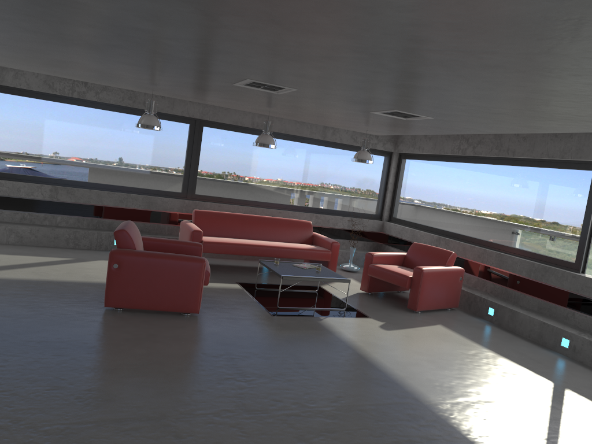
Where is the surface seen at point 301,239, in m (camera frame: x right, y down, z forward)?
(0.10, 0.31, 9.40)

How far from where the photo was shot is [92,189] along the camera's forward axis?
883 cm

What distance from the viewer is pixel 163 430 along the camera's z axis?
3.34m

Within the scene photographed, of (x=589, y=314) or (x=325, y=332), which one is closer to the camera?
(x=325, y=332)

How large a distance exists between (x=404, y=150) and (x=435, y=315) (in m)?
4.26

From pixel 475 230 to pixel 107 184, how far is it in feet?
21.1

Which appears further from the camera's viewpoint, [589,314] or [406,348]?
[589,314]

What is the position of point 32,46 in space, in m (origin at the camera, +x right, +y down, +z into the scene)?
(-2.63, -1.75, 5.13)

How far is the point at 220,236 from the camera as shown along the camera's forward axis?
28.9ft

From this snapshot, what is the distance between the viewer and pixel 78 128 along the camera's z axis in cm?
867

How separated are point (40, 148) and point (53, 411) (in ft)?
20.6

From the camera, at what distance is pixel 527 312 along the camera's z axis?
710 cm

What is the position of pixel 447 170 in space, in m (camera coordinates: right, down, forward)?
(2.83, -0.96, 9.57)

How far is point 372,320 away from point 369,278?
147 cm

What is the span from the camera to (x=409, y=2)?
239 cm

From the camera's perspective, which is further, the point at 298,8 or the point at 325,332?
the point at 325,332

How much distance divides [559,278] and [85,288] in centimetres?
620

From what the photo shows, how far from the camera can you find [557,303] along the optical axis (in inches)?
274

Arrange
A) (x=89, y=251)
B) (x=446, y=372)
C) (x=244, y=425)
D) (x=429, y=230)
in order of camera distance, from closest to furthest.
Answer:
(x=244, y=425), (x=446, y=372), (x=89, y=251), (x=429, y=230)

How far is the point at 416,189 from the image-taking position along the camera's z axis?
10407 millimetres

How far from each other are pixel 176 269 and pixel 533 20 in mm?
4313

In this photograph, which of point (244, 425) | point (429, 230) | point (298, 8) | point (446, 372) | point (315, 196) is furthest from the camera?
point (315, 196)

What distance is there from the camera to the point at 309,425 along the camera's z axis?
3.69m
